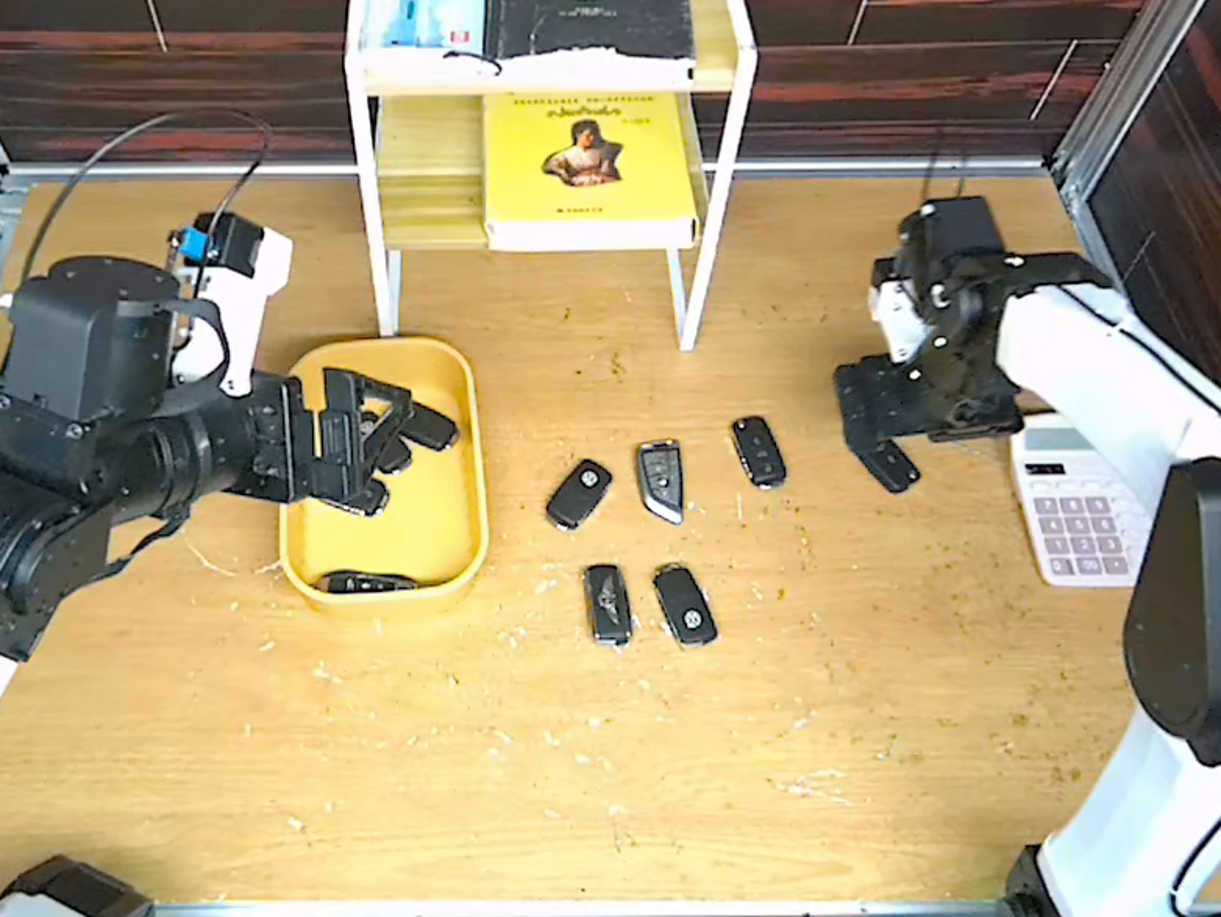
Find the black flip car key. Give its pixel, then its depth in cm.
(576, 495), 98.1 cm
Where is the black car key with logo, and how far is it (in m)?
(684, 605), 0.914 m
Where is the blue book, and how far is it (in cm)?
(437, 5), 86.4 cm
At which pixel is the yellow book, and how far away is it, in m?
(567, 167), 0.968 m
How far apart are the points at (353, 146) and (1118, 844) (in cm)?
64.8
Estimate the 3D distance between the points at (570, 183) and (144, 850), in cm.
59.9
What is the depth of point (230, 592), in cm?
94.2
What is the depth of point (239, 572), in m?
0.952
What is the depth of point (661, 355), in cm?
108.0
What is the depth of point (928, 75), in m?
1.186
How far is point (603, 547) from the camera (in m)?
0.967
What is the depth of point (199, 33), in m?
1.115
